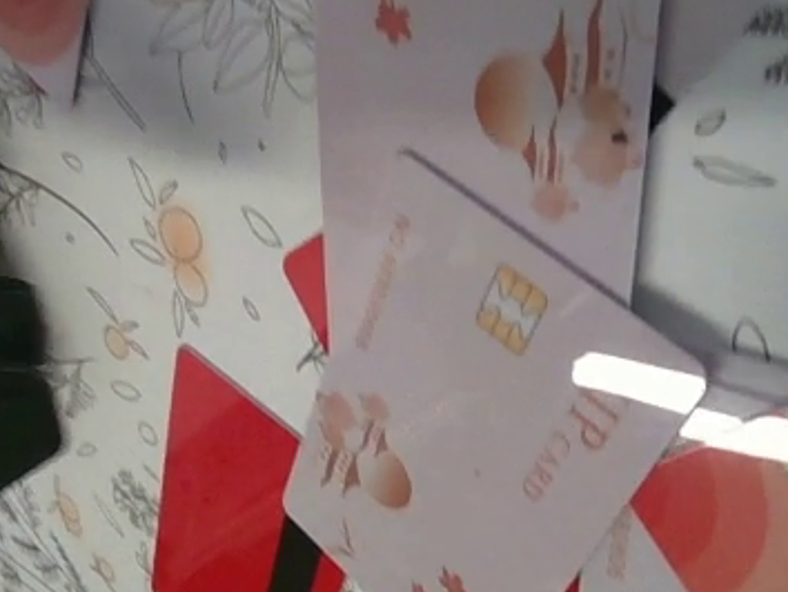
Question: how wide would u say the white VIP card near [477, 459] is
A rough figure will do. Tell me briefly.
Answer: 5 cm or so.

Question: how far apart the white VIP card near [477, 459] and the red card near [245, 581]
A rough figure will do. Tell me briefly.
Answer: Estimated: 9 cm.

